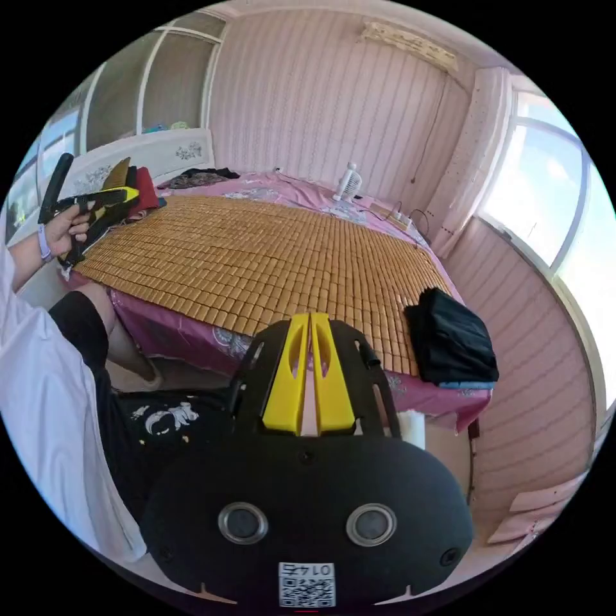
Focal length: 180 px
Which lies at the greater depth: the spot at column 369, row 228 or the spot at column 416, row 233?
the spot at column 416, row 233
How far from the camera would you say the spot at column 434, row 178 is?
1.303 meters
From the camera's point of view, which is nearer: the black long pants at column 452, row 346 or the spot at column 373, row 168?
the black long pants at column 452, row 346
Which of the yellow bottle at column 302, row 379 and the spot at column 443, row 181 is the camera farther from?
no yellow bottle in view
